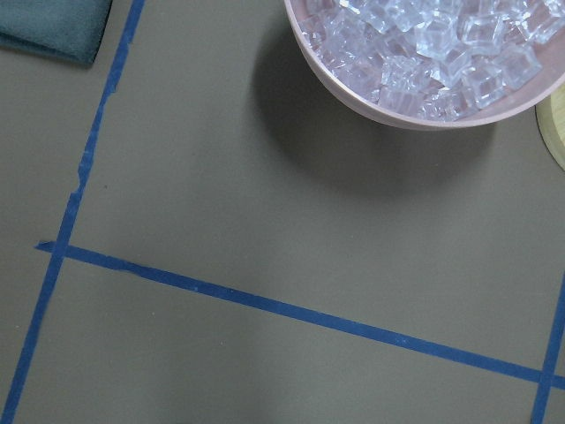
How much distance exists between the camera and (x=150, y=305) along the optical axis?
0.322 metres

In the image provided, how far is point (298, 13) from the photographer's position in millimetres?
278

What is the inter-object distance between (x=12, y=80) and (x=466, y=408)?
451 mm

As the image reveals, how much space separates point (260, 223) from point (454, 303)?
16.8cm

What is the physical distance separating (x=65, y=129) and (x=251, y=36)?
169mm

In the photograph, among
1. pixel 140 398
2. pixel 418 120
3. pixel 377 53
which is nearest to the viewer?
pixel 418 120

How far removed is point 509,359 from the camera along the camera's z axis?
1.071ft

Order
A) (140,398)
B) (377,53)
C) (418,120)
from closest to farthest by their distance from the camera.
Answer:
(418,120), (377,53), (140,398)

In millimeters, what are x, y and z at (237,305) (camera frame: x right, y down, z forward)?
(-37, 75, 324)

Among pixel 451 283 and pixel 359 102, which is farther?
pixel 451 283

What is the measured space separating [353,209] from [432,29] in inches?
5.59

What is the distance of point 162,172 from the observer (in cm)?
32.9

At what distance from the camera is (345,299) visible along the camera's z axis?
1.071 feet

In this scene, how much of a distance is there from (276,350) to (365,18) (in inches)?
10.03

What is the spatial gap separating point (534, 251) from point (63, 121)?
1.305 feet

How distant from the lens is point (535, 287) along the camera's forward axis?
331 mm

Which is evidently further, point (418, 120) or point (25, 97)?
point (25, 97)

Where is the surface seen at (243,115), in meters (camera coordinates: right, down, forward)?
(-0.033, -0.078, 0.334)

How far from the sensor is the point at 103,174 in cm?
32.8

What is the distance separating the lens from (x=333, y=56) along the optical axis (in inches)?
11.06

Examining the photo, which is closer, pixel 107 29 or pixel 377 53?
pixel 377 53

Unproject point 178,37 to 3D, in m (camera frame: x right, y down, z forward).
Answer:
(-0.087, -0.143, 0.337)

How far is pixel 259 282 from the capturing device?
32.6 centimetres
